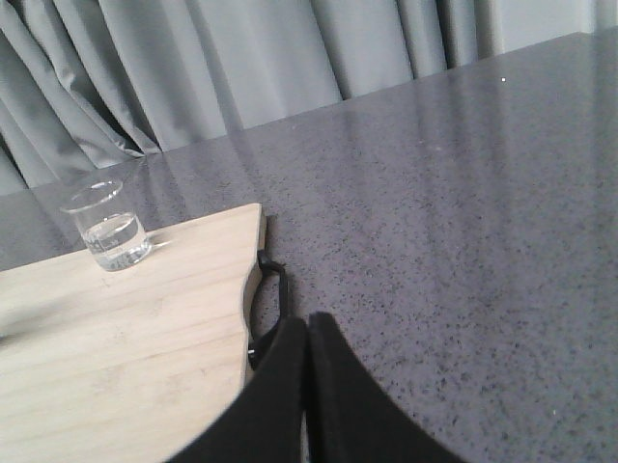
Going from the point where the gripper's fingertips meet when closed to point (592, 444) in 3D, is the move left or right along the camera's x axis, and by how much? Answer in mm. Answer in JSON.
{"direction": "right", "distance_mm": 111}

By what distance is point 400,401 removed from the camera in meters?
0.230

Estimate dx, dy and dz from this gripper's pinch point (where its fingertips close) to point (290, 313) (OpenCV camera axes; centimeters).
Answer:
(-1.5, 2.9, 19.4)

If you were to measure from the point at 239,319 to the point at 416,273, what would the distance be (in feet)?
0.387

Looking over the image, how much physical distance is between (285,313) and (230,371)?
5.7 centimetres

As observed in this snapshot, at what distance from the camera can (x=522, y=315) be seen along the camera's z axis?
10.05 inches

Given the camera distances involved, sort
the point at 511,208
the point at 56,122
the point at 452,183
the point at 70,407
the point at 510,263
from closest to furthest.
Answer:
the point at 70,407 < the point at 510,263 < the point at 511,208 < the point at 452,183 < the point at 56,122

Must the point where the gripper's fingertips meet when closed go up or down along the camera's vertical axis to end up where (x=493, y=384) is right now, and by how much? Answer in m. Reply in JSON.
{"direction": "down", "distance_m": 0.045}

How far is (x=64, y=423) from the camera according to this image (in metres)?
0.252

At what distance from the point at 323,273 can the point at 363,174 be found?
6.40 inches

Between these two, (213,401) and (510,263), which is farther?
(510,263)

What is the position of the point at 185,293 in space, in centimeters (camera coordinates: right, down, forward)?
(-8.8, 5.1, 33.0)

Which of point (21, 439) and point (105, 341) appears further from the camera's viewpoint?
point (105, 341)

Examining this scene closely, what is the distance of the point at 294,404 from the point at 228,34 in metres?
0.699

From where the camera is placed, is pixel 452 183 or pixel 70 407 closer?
pixel 70 407

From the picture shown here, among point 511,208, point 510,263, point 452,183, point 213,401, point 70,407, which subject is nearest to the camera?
point 213,401

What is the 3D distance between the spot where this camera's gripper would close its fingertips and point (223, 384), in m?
0.144

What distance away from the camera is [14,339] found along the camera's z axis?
0.344 m

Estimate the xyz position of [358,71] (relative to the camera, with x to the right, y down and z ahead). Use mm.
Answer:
(70, -226, 717)

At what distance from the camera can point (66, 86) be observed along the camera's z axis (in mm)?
675

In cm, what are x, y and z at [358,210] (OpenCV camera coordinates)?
(4.0, -0.9, 40.8)

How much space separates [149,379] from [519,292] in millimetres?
213

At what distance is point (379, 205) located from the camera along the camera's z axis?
0.405 metres

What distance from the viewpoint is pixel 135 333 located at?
306 mm

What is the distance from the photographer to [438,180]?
415 mm

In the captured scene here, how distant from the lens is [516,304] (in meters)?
0.264

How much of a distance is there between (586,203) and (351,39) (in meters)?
0.466
